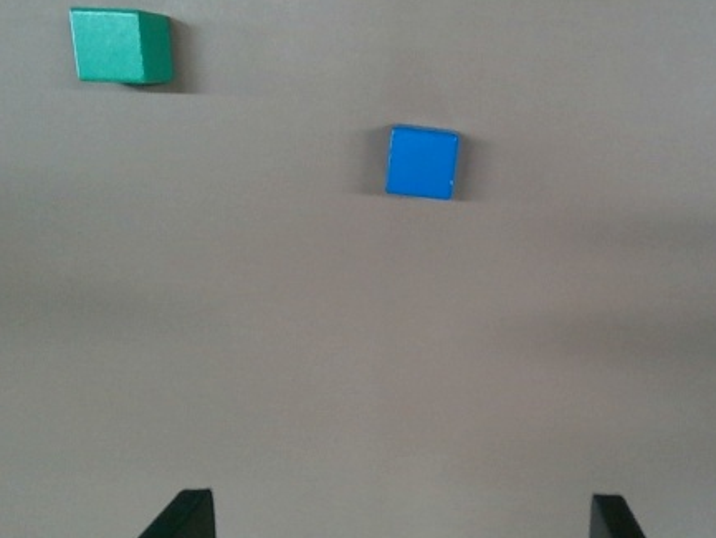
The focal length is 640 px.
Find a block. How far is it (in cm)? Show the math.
Pixel: (123, 45)
Opposite edges: (121, 9), (121, 81)
Size in the image = 81 - 9 = 72 px
Real size: about 4.9 cm
Depth = focal length * real size / size in the image = 640 * 4.9 / 72 = 43.6 cm
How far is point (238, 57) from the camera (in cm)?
49.6
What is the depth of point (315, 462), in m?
0.61
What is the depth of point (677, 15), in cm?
49.1
